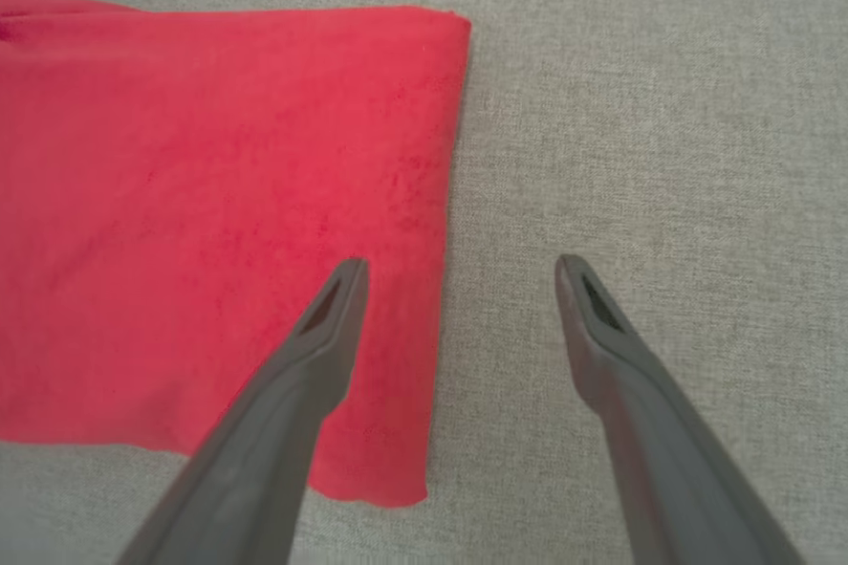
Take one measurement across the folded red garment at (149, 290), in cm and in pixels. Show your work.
True size: about 15.8 cm
Opposite edges: (135, 445), (177, 13)
Size in the image = sqrt((177 - 135)^2 + (445 - 13)^2) = 434 px
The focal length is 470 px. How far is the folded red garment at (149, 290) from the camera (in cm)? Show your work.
Depth = focal length * true size / size in the image = 470 * 15.8 / 434 = 17.1 cm
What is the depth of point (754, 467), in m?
0.147
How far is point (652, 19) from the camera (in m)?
0.183
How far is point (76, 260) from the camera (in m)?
0.159
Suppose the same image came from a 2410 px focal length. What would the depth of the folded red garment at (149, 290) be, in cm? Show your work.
Depth = focal length * true size / size in the image = 2410 * 15.8 / 434 = 87.7 cm
